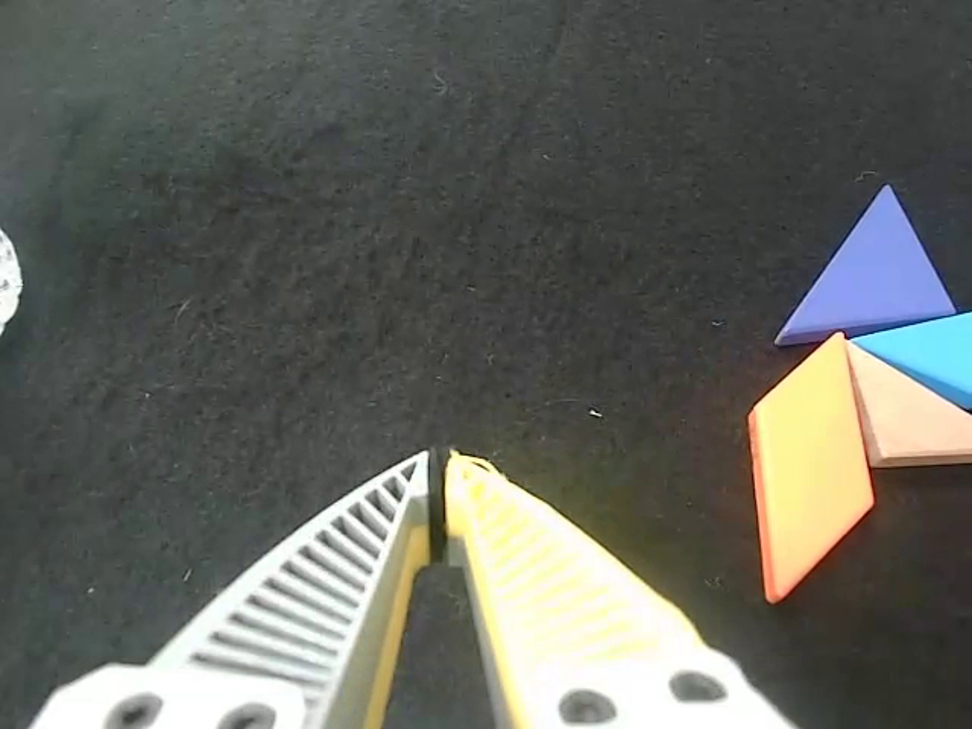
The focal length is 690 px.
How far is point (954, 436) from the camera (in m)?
0.166
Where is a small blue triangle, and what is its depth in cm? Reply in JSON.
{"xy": [878, 284], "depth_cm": 18.9}
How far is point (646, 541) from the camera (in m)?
0.168
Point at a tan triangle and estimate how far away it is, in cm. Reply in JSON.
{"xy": [913, 426], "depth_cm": 16.8}
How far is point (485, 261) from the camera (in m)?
0.212
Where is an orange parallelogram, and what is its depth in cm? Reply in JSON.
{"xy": [811, 474], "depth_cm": 16.3}
